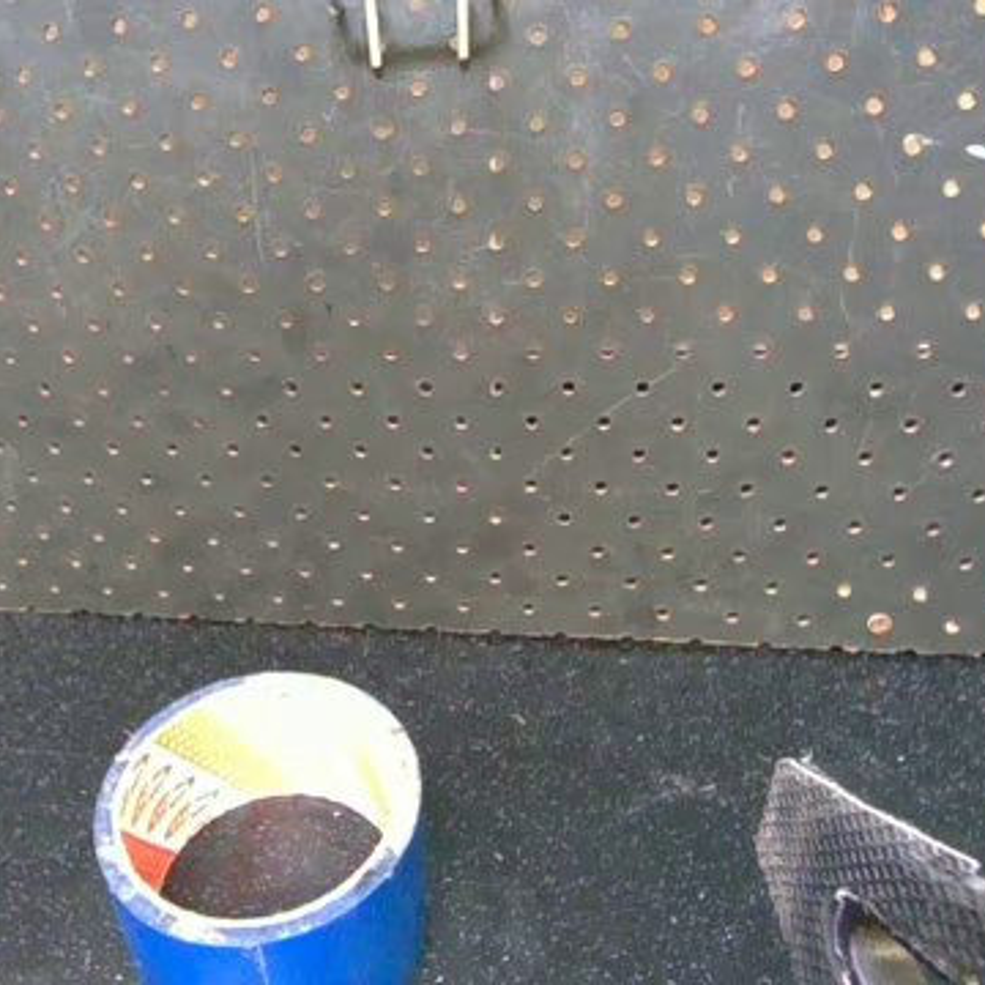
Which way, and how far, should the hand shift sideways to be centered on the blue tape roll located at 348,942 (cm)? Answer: 0.5 centimetres left.
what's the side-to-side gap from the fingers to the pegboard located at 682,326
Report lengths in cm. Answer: 10.6 centimetres right.
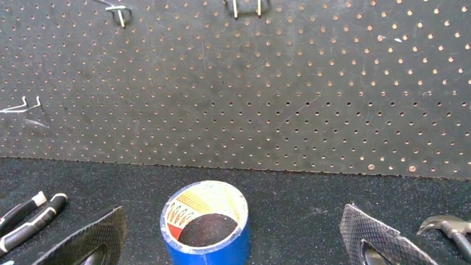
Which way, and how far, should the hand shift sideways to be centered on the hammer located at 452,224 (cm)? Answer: 22.0 centimetres right.
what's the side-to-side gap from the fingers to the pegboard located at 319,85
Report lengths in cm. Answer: 10.6 centimetres right.
